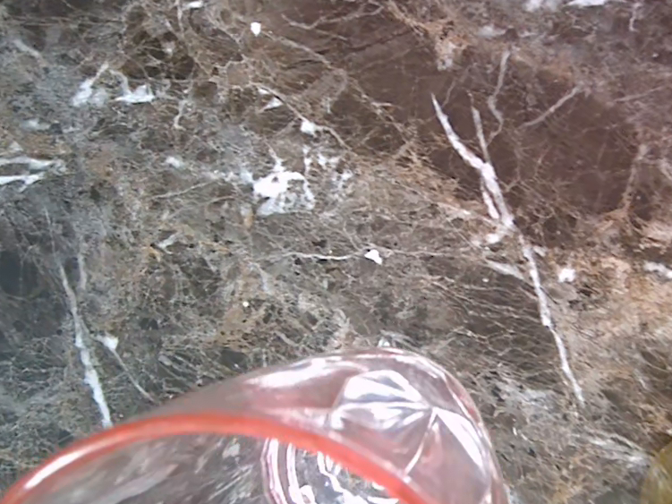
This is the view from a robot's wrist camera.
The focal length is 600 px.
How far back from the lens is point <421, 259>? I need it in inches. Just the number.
12.4
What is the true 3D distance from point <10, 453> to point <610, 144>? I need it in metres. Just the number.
0.343
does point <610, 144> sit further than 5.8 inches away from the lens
Yes.
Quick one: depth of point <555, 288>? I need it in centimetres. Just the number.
29.2
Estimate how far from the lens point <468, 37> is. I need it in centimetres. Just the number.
32.5
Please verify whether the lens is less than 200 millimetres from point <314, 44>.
No.
